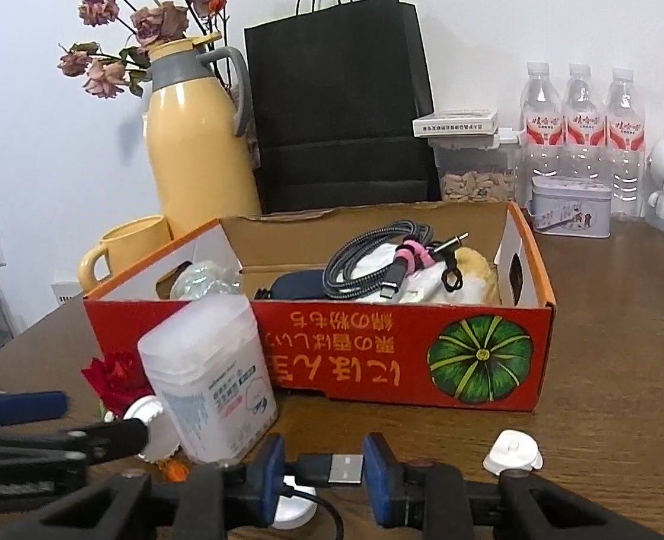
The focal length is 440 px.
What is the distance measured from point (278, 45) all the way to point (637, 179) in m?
0.55

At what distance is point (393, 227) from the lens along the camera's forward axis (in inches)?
14.11

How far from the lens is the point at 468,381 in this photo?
9.40 inches

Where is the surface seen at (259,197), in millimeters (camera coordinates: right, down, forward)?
(-115, -118, 702)

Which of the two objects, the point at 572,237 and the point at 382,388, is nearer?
the point at 382,388

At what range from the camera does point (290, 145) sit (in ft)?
2.14

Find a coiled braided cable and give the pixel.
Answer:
[367, 261]

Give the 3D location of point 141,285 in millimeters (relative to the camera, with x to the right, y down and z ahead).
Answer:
(-170, 10, 372)

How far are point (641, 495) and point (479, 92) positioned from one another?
1.951 ft

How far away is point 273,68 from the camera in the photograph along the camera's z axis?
618 millimetres

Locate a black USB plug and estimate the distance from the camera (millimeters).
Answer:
[330, 470], 121 millimeters

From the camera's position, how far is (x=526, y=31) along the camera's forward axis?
0.54 metres

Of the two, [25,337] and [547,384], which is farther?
[25,337]

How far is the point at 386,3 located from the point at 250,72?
239 mm

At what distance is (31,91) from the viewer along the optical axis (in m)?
0.97

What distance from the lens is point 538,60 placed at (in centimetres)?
55.4

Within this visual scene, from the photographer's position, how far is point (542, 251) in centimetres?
47.2

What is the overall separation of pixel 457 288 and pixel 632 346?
157 millimetres

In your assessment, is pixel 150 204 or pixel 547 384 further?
pixel 150 204
